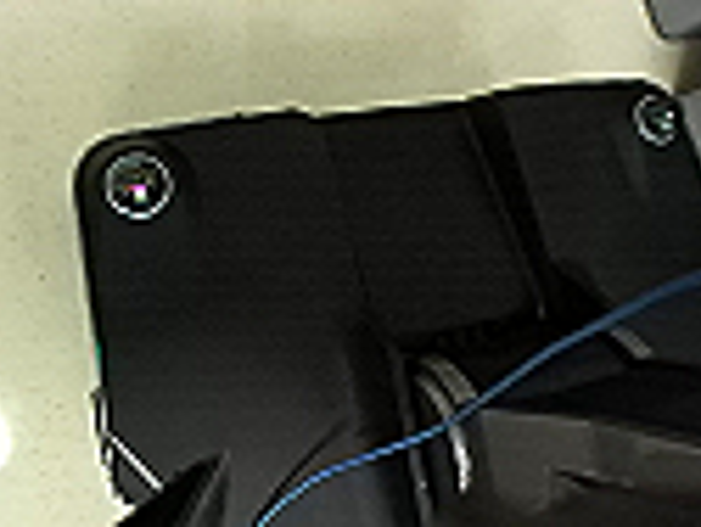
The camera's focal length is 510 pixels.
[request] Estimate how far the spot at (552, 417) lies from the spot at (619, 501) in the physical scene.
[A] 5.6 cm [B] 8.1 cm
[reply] A
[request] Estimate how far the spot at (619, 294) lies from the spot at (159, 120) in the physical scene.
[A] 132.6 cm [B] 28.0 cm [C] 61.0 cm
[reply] C
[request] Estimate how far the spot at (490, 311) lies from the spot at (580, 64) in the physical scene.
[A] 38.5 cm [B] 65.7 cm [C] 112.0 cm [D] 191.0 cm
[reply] B
